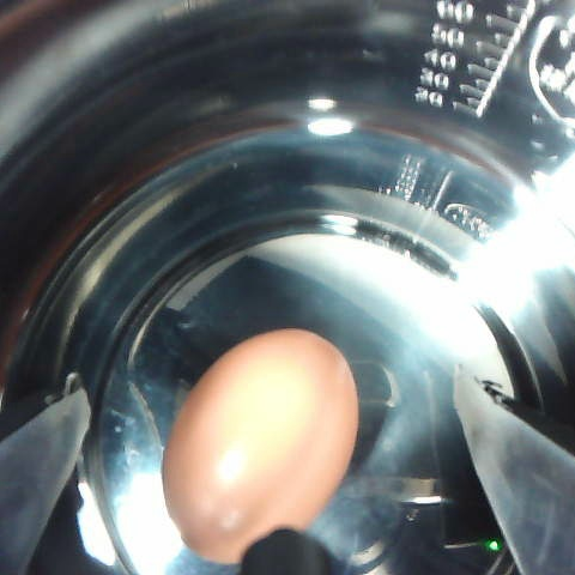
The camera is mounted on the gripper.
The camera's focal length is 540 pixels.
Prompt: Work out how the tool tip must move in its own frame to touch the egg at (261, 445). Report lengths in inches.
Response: left by 0.1, down by 0.1, back by 0.8

